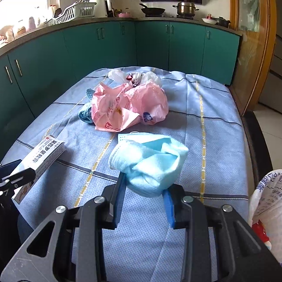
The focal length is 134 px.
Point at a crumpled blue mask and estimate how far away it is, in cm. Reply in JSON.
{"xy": [148, 160], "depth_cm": 10.0}
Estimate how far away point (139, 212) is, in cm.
14.6
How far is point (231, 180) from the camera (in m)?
0.162
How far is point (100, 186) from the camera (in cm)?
17.0
